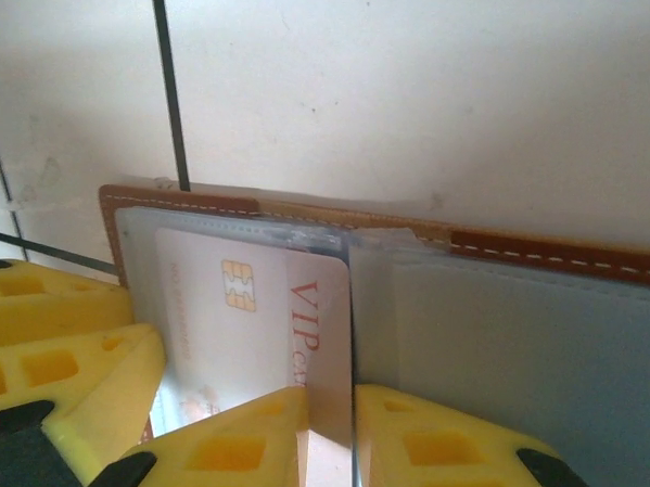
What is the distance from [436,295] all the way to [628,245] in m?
0.028

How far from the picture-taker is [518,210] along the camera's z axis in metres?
0.068

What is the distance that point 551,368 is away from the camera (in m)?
0.065

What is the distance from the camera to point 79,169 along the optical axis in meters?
0.130

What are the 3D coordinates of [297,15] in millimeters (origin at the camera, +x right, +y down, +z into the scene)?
(-5, -41, 77)

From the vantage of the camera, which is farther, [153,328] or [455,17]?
[153,328]

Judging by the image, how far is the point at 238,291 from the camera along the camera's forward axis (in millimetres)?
94

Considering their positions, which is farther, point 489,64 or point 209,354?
point 209,354

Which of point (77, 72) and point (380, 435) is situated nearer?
point (380, 435)

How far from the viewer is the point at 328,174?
8.4 centimetres

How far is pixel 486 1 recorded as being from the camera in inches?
2.42

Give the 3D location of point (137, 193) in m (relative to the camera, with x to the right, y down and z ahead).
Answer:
(-0.051, -0.013, 0.116)

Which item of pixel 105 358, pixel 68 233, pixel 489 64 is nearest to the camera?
pixel 489 64

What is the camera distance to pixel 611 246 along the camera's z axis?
6.2cm

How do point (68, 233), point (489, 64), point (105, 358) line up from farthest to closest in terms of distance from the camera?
point (68, 233), point (105, 358), point (489, 64)

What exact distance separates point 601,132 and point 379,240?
0.037 meters

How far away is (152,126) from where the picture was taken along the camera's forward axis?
0.349ft

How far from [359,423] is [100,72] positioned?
107 millimetres

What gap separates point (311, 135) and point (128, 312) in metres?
0.081

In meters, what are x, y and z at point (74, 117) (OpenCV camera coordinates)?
(-0.072, -0.036, 0.123)

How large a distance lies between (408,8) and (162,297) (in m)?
0.087

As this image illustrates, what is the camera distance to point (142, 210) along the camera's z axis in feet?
0.355

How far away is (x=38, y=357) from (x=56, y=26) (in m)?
0.087
